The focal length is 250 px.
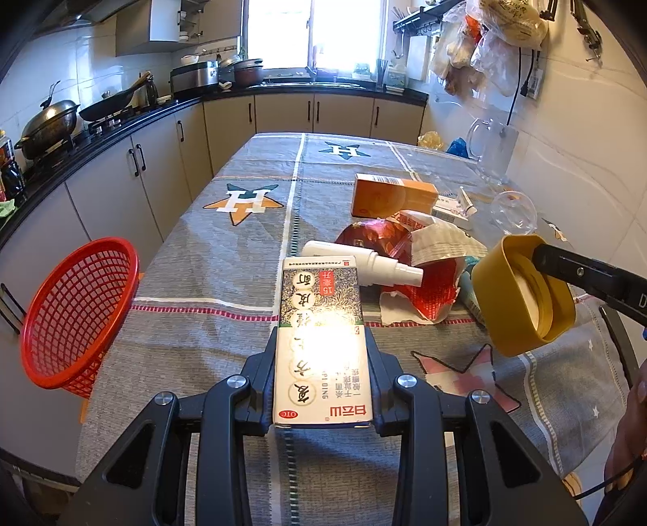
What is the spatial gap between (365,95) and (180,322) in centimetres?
157.6

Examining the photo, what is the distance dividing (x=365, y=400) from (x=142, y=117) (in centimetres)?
128.6

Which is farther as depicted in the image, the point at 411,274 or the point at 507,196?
the point at 507,196

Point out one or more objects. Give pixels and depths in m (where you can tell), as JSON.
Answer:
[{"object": "white spray bottle", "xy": [364, 263], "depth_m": 0.187}, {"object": "red mesh basket", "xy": [77, 311]}, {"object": "table", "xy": [202, 263], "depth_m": 0.216}, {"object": "orange box", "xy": [392, 194], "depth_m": 0.274}, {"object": "red foil wrapper", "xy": [404, 251], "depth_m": 0.196}]

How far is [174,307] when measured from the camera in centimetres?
17.7

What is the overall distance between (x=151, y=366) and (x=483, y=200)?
529mm

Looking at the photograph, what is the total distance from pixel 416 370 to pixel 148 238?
1183 mm

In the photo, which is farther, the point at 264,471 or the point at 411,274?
the point at 411,274

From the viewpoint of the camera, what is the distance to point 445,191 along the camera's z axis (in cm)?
37.3

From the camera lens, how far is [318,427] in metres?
0.07

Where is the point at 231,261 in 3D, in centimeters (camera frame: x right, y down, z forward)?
(-8.5, -0.7, 22.2)

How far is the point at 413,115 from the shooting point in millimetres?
1295

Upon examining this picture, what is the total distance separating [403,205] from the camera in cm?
27.9

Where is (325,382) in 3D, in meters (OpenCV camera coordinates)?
(0.001, 0.040, 0.082)

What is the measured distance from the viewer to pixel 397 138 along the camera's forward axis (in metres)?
1.41

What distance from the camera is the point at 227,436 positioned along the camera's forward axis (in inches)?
2.08

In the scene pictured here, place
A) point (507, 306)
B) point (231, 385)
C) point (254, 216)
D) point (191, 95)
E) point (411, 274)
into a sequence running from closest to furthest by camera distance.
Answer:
1. point (231, 385)
2. point (507, 306)
3. point (411, 274)
4. point (254, 216)
5. point (191, 95)

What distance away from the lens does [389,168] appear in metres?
0.42
